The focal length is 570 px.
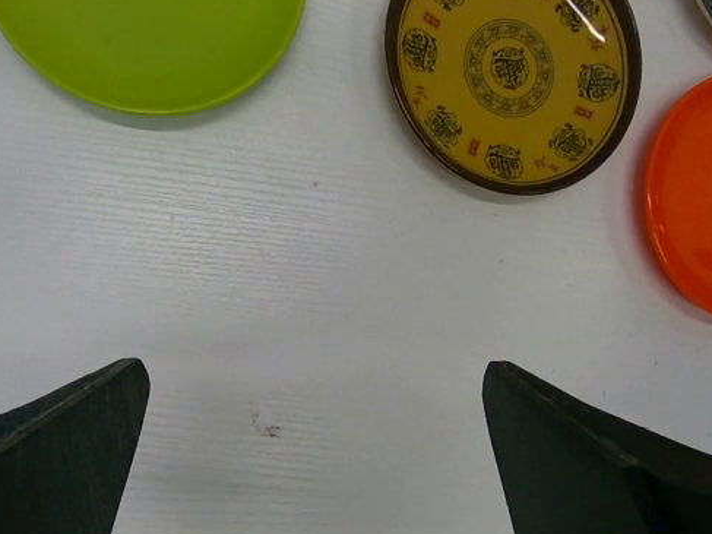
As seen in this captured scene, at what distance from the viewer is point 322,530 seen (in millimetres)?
292

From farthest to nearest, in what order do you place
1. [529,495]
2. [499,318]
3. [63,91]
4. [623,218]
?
1. [623,218]
2. [499,318]
3. [63,91]
4. [529,495]

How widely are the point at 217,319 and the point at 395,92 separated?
0.484 ft

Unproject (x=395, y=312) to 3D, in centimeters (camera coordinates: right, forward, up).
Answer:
(2.1, 30.8, -2.5)

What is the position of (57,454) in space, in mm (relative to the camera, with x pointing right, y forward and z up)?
(-54, 99, -34)

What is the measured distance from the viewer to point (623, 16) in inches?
13.17

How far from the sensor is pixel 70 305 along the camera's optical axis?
0.27m

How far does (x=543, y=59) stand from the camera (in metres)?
0.33

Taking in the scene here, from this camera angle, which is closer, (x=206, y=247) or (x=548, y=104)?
(x=206, y=247)

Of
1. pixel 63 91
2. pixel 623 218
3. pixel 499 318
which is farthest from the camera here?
pixel 623 218

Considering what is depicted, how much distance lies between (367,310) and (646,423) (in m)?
0.19

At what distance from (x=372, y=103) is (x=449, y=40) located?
2.22 inches

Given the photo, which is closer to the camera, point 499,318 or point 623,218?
point 499,318

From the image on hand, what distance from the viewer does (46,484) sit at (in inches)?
3.73

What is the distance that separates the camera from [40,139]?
27.2 centimetres

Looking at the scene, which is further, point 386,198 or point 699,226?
point 699,226

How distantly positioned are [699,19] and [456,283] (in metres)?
0.23

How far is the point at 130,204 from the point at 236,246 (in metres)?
0.06

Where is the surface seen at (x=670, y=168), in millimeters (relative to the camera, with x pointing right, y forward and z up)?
(186, 348, 58)

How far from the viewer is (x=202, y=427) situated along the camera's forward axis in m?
0.28

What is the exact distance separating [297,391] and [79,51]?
19.6cm

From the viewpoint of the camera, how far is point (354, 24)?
31.1 cm

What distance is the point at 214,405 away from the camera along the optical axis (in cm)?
28.3
